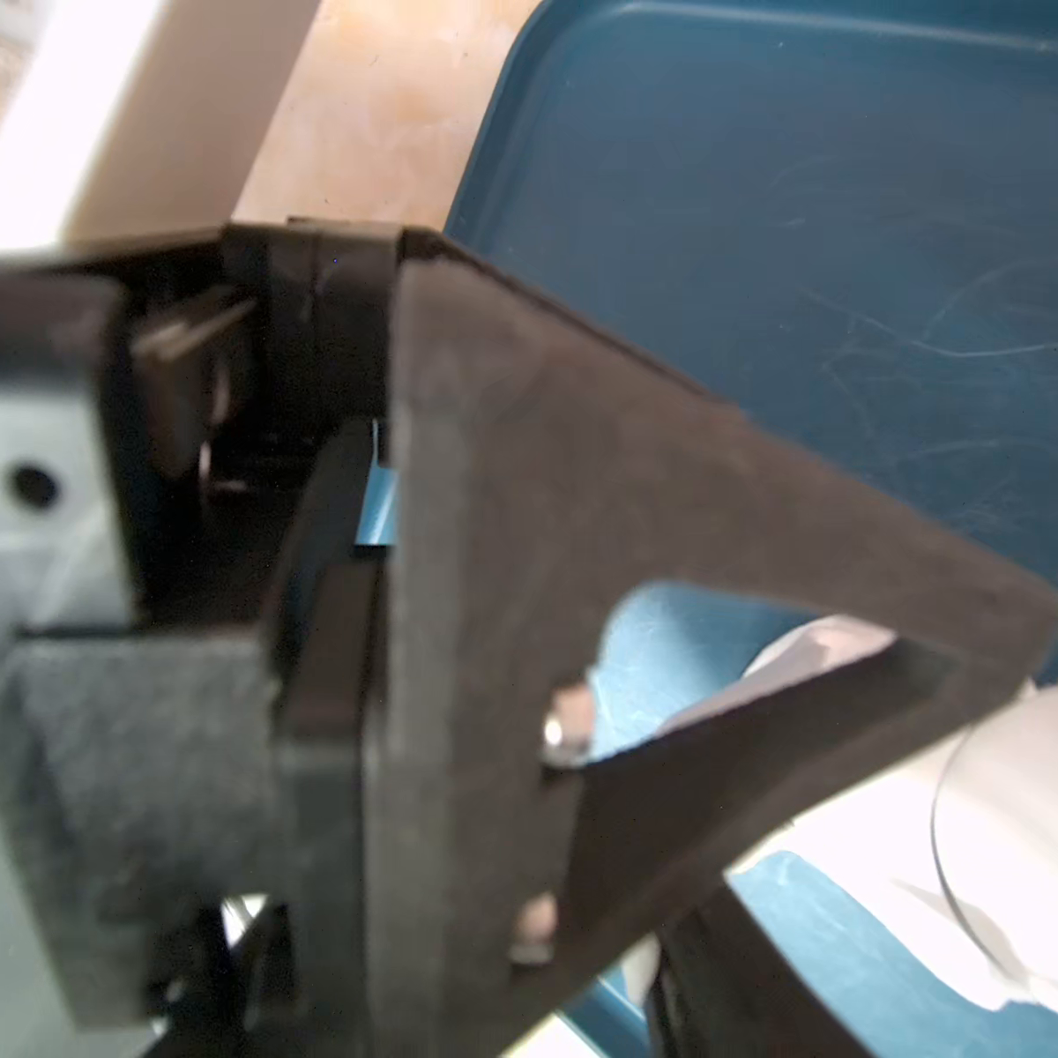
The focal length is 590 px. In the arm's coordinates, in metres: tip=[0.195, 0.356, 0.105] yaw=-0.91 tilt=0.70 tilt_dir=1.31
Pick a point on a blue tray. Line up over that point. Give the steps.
Blue tray: at (964, 229)
Where the gripper would land: (628, 730)
Error right in the image: about 0.081 m
Error up in the image: about 0.118 m
Image right, in the arm's axes = (cos(yaw), sin(yaw)) = (cos(-0.91), sin(-0.91)) = (0.614, -0.790)
Image up, in the arm's axes = (-sin(yaw), cos(yaw)) = (0.790, 0.614)
Move = error right * image right + error up * image up = 0.081 * (0.614, -0.790) + 0.118 * (0.790, 0.614) = (0.143, 0.008) m
Target = tip + move = (0.195, 0.356) + (0.143, 0.008) = (0.338, 0.364) m
Distance to move = sqrt(0.143^2 + 0.008^2) = 0.143 m
Already lined up (within 0.02 m)? 0.143 >= 0.02, so no
